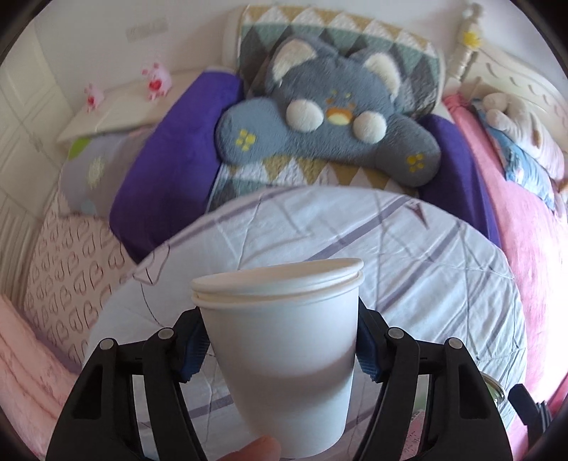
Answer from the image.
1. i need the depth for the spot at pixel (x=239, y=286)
2.6 inches
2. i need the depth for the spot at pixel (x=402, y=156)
19.6 inches
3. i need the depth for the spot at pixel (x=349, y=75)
16.9 inches
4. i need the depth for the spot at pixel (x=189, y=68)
28.6 inches
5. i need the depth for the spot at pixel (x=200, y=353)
3.2 inches
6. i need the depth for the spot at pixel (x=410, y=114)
21.4 inches
